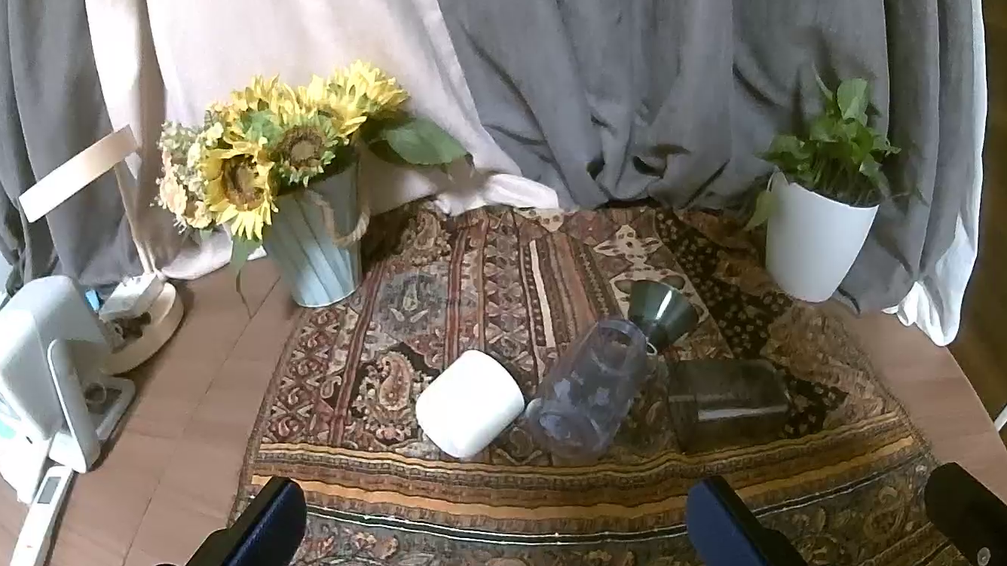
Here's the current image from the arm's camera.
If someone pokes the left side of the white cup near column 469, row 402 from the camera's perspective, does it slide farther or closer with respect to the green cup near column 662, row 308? closer
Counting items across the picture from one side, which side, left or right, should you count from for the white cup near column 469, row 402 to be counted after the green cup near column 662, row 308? right
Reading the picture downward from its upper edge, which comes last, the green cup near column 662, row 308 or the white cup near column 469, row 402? the white cup
